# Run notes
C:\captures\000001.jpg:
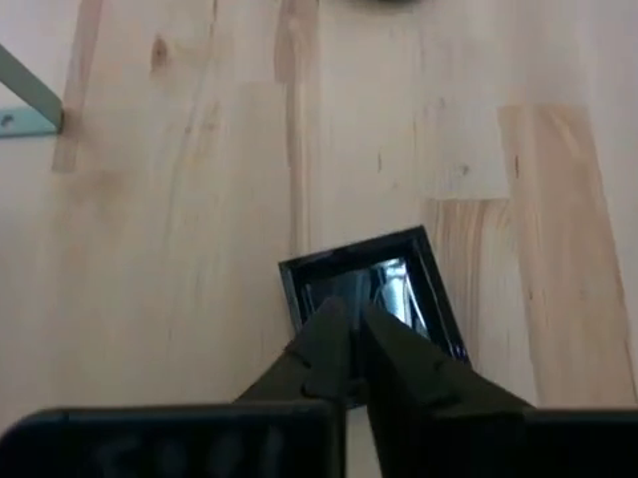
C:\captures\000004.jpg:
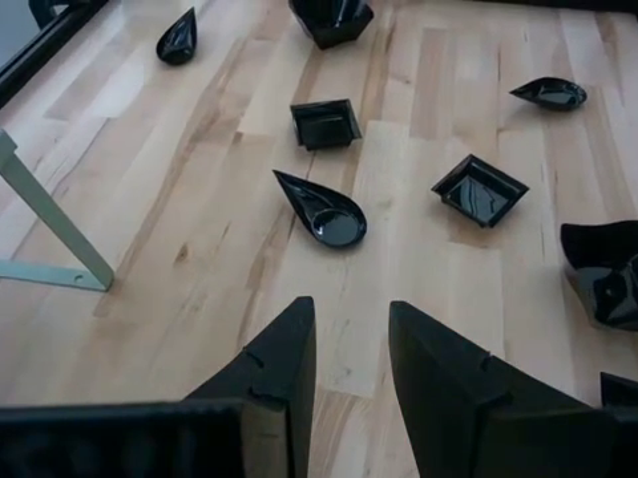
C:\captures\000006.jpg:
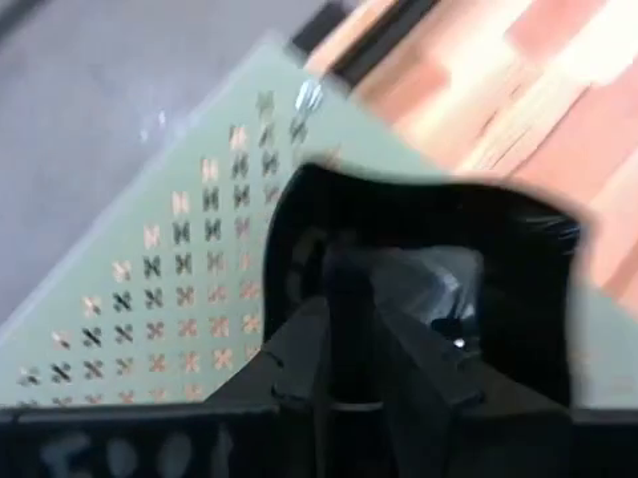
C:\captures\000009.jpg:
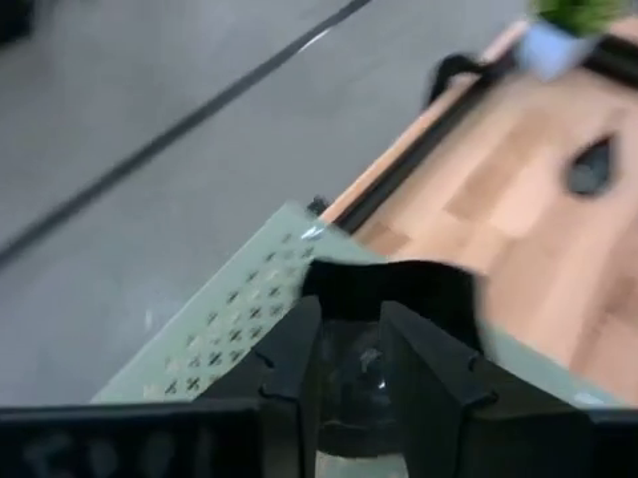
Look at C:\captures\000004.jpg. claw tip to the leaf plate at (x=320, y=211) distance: 26cm
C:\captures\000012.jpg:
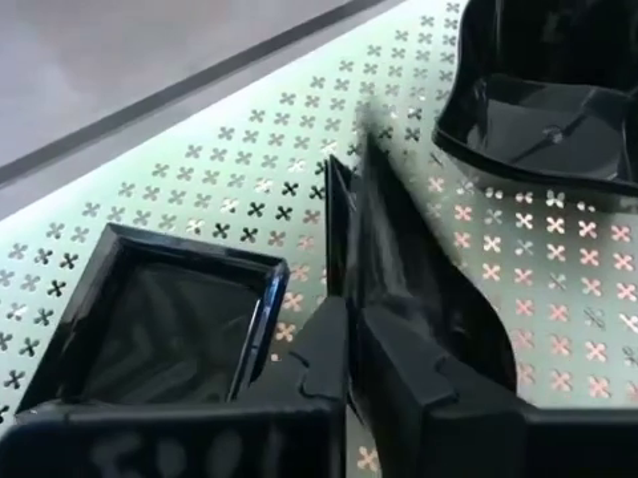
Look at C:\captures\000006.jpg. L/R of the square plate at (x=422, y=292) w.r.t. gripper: right
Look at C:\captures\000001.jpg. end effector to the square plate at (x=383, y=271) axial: 7cm
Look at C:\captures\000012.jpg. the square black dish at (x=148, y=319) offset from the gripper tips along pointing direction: 3cm
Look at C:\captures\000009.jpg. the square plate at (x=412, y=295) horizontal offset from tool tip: 4cm to the right
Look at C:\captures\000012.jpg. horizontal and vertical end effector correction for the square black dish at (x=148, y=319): 7cm to the left and 2cm down
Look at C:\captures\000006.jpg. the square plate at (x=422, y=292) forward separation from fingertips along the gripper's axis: 2cm
